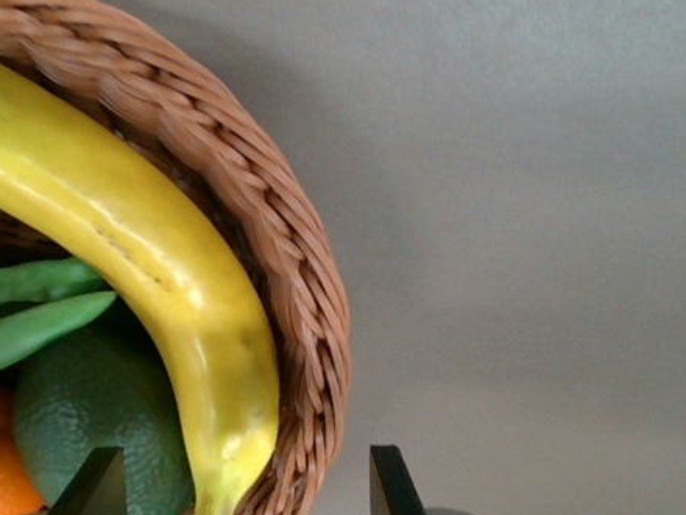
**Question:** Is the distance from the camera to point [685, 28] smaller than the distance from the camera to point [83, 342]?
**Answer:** no

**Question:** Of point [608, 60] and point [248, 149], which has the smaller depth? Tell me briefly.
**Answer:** Point [248, 149], I think.

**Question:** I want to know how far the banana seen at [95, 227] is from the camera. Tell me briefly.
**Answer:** 177 millimeters, roughly.

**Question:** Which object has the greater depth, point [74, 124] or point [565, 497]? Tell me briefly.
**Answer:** Point [565, 497] is further away.

